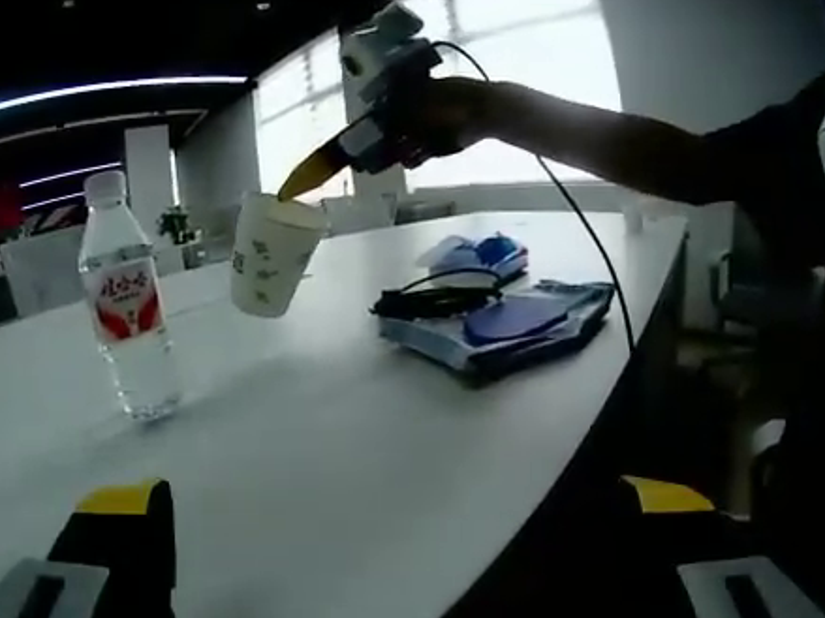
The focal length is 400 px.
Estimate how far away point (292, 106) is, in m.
3.997
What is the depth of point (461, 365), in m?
0.263
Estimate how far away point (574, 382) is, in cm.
24.8
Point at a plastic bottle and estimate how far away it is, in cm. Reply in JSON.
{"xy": [119, 275], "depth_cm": 21.1}
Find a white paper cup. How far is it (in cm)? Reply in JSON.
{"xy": [279, 235], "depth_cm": 27.1}
